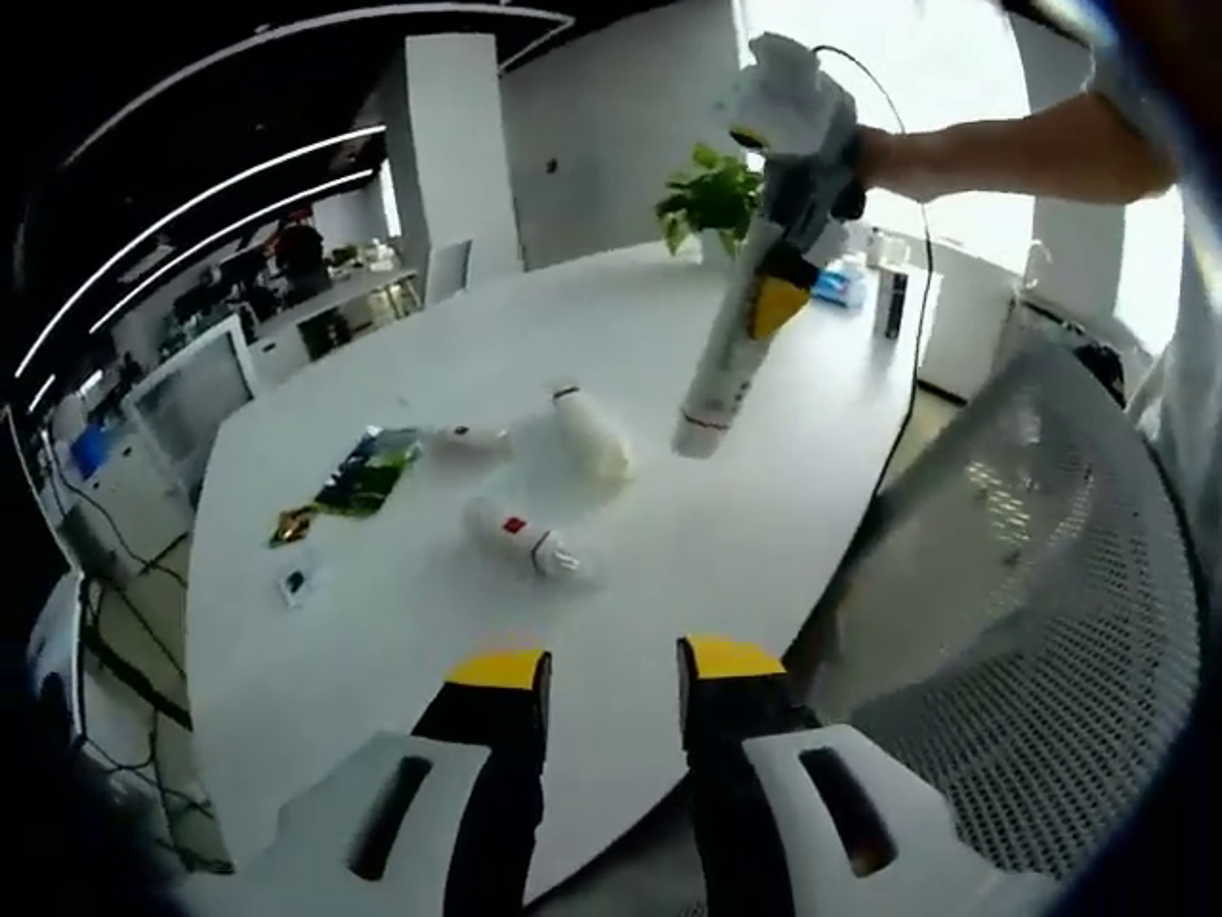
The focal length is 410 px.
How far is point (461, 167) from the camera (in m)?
2.116
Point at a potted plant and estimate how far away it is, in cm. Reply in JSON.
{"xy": [711, 201], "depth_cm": 88.1}
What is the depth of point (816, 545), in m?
0.292
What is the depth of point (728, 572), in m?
0.284
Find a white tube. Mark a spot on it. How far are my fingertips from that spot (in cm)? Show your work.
Where the fingertips would meet: at (610, 614), depth ≈ 12.4 cm
White tube: at (600, 447), depth ≈ 36.4 cm
Ahead = object depth − fingertip depth = 36.4 − 12.4 = 24.0 cm
Right of the fingertips ≈ -1.4 cm
Down from the fingertips ≈ -6.0 cm
Distance = √(ahead² + right² + down²) = √(24.0² + (-1.4)² + (-6.0)²) = 24.8 cm
